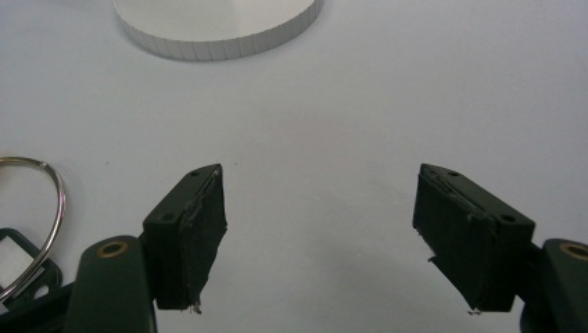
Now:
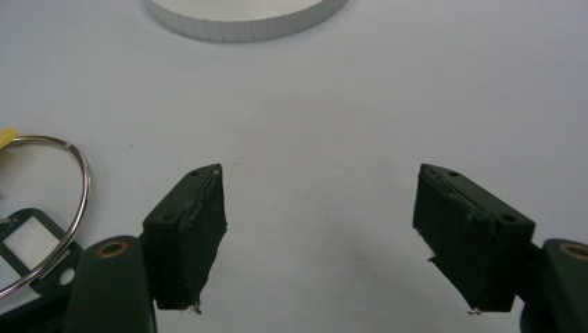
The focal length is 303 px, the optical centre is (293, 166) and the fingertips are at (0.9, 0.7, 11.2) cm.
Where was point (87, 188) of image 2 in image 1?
[62, 206]
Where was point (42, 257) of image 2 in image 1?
[16, 275]
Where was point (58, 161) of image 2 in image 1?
[34, 181]
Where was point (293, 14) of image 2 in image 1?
[262, 33]
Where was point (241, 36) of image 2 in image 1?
[216, 55]
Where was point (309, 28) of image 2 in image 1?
[280, 45]
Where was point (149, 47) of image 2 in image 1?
[125, 68]
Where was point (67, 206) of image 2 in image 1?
[41, 224]
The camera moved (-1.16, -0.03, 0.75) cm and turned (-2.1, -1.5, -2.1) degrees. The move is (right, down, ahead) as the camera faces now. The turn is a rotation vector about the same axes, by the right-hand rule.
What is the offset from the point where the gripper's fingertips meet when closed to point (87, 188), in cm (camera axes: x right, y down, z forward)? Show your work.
In image 1: (62, 206)
Lens distortion: small
Without the rotation = (62, 206) rotated by (2.1, 1.5, 2.1) degrees = (74, 186)
Disparity in x = 74 − 87 = -13 px
Pixels from centre = 74 − 293 = -219 px
Depth = (focal length × move right − pixels from centre × move ahead) ÷ disparity = (303 × (-1.16) − (-219) × 0.75) ÷ (-13) = (-351.48 − (-164.25)) ÷ (-13) = -187.23 ÷ (-13) = 14.4 cm
Right of the camera = (x − centre x) × depth ÷ focal length = (87 − 293) × 14.4 ÷ 303 = -9.8 cm
Down from the camera = (y − centre y) × depth ÷ focal length = (188 − 166) × 14.4 ÷ 303 = 1.0 cm
Offset = (right, down, depth) − fingertips = (-9.8, 1.0, 14.4) − (0.9, 0.7, 11.2) = (-10.7, 0.3, 3.2) cm
Between the fingers? no
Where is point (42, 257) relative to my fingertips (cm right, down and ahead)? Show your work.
In image 1: (16, 275)
Lens distortion: small, but the shift is too small to rely on once the turn is undone
Depth by eye ≈ 13.1 cm
Right of the camera ≈ -11.0 cm
Down from the camera ≈ 4.0 cm
Offset = (right, down, depth) − fingertips = (-11.0, 4.0, 13.1) − (0.9, 0.7, 11.2) = (-11.9, 3.3, 1.9) cm
Between the fingers? no
